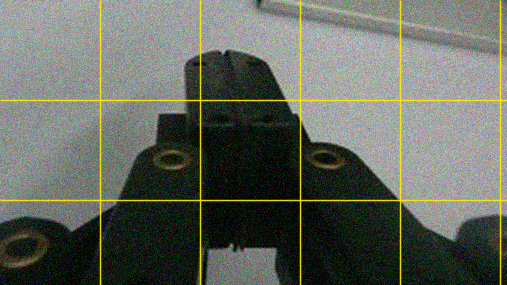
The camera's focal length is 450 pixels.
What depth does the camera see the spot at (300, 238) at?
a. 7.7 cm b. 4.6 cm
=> a
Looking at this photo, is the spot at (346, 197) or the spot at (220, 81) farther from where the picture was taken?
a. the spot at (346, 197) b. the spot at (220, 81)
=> b
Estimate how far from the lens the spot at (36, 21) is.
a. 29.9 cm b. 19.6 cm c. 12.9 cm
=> c
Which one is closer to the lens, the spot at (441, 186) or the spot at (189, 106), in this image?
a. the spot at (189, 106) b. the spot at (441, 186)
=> a
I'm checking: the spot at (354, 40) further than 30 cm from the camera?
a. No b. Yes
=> a
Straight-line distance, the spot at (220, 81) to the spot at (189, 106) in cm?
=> 1.3 cm
